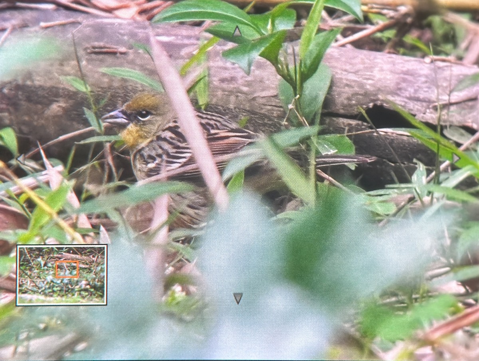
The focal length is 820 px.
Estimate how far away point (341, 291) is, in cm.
32.1
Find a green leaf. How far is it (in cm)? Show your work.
Pixel: (132, 196)
Endpoints: (74, 210), (189, 184)
Span in pixels = √((189 − 74)² + (210 − 184)²) = 118 px
Real span ≈ 5.0 cm
Depth = focal length × real span / span in pixels = 820 × 5.0 / 118 = 34.7 cm
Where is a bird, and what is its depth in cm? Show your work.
Pixel: (176, 153)
Endpoints: (101, 119), (373, 159)
Span in pixels = √((373 − 101)² + (159 − 119)²) = 275 px
Real span ≈ 15.0 cm
Depth = focal length × real span / span in pixels = 820 × 15.0 / 275 = 44.7 cm
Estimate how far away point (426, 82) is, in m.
0.487
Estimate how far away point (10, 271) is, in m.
0.355
